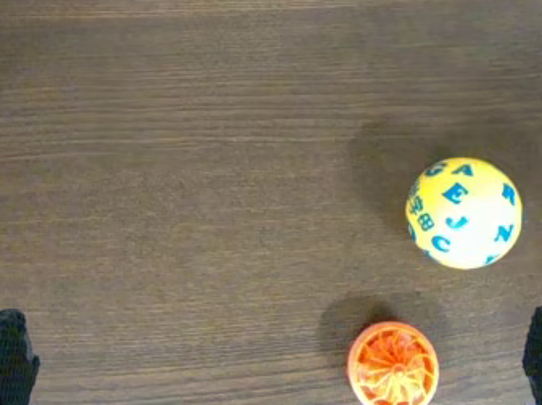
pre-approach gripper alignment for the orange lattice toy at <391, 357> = Right: 6.0cm, then down: 16.6cm.
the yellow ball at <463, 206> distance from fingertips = 21.7cm.
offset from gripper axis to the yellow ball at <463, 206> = Right: 9.8cm, then down: 8.2cm.
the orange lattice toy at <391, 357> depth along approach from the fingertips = 14.7cm.
